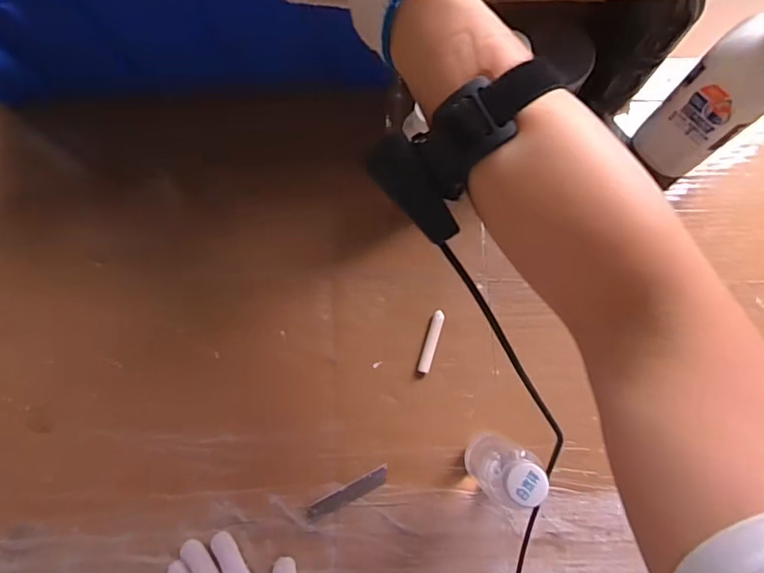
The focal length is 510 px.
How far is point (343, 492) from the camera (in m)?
0.546
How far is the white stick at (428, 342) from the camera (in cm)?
57.2
